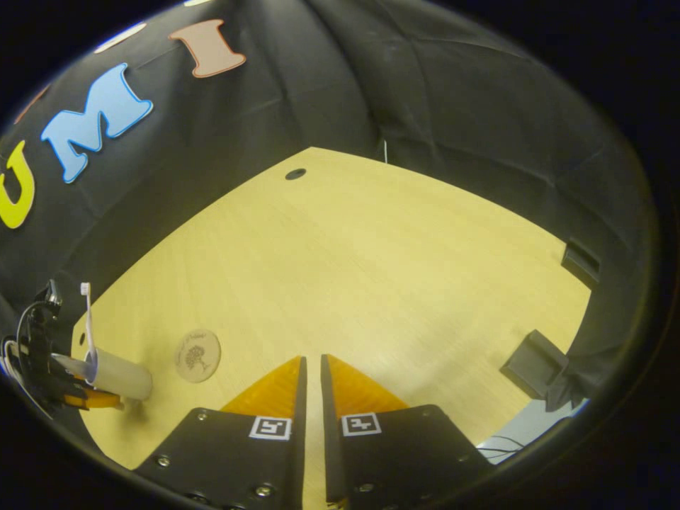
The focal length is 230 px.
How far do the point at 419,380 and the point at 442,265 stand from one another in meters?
0.14

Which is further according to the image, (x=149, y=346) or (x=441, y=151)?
(x=441, y=151)

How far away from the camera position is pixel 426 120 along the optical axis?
0.51 metres

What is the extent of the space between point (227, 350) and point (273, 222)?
10.49 inches

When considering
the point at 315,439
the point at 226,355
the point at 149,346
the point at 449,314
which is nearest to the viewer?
the point at 315,439

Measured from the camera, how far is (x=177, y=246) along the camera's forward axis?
47.4cm

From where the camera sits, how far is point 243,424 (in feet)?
0.19

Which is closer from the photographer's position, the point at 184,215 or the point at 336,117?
the point at 184,215

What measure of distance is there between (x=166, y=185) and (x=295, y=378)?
636 mm

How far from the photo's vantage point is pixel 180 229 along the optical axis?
539 mm

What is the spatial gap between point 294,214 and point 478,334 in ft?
1.16

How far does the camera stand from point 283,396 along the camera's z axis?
87 millimetres

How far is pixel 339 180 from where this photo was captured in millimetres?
458

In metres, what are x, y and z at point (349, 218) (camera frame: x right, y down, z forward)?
(0.016, -0.064, 0.354)

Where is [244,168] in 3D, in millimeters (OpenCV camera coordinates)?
(-262, -291, 597)

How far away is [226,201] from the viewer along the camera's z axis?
0.56 meters

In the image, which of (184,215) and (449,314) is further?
(184,215)

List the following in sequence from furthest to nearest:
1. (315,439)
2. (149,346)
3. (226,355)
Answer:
(149,346) > (226,355) > (315,439)

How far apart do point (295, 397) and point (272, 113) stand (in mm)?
717

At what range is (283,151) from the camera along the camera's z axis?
637 mm

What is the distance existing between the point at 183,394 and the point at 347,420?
0.863ft

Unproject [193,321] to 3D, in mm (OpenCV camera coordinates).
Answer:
(-214, 109, 281)

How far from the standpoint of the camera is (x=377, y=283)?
25.4 cm
